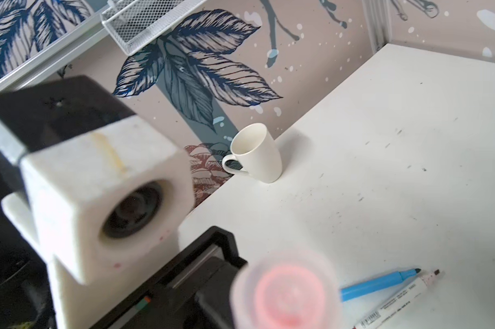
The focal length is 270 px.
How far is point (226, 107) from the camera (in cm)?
64.8
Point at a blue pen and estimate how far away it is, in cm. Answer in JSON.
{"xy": [350, 292], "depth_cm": 37.2}
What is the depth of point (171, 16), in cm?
43.9
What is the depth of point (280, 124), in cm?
74.1
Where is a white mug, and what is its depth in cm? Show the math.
Location: (252, 146)
Opposite edges: (231, 144), (280, 157)
Span in pixels = sqrt((280 - 231)^2 + (157 - 144)^2) = 51 px
True span: about 10.3 cm
Distance = focal length * true span / span in pixels = 270 * 10.3 / 51 = 54.5 cm
